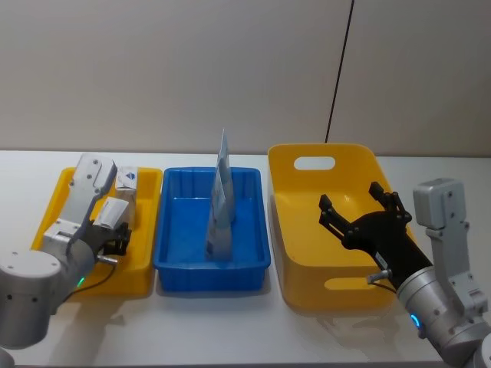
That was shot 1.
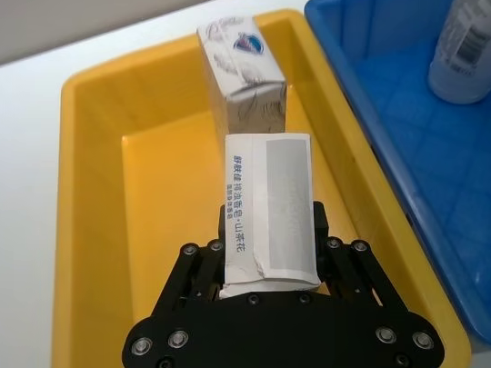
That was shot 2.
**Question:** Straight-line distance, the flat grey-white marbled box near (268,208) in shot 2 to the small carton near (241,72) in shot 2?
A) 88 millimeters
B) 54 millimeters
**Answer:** A

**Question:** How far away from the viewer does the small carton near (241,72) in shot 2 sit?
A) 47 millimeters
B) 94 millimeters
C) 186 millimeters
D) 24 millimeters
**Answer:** C

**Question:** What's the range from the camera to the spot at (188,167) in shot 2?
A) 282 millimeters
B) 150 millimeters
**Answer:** A

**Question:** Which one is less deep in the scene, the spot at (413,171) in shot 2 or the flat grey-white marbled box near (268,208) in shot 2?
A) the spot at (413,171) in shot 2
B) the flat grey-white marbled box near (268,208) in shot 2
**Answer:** B

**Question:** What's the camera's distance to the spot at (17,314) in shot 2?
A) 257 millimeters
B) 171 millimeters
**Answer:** A

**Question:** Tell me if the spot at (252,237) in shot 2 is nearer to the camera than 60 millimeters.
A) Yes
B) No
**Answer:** B

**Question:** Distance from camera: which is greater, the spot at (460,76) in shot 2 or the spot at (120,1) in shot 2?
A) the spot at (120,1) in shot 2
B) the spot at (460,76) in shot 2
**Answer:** A

